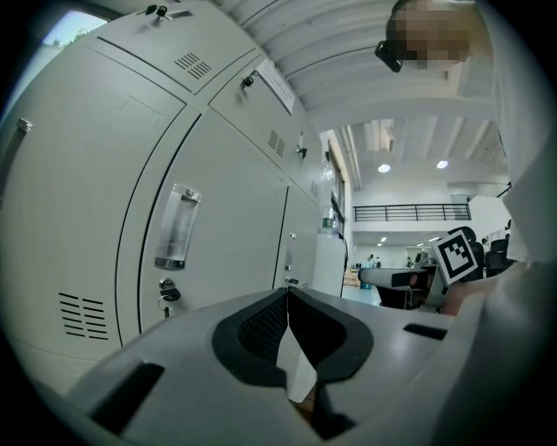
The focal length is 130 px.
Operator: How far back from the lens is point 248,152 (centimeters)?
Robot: 26.8
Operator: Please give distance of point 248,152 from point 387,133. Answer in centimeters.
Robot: 541.7
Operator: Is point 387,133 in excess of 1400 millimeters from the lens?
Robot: yes
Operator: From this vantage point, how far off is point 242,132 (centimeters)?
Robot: 25.4
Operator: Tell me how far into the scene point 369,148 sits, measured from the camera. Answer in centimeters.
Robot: 398.5
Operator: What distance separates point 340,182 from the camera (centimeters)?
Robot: 514.9
